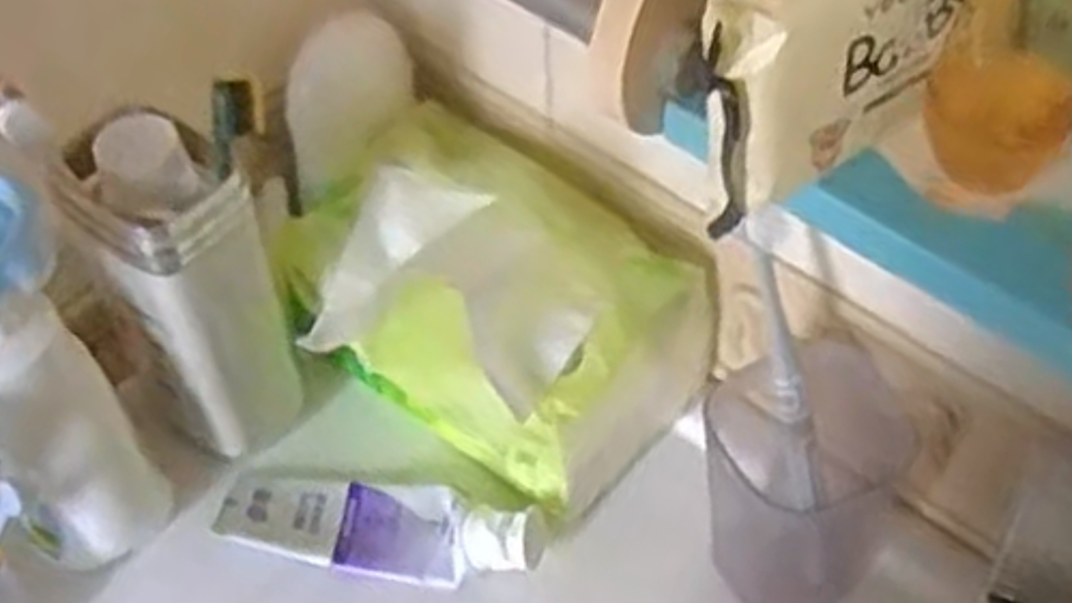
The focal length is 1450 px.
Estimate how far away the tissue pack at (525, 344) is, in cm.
65.3
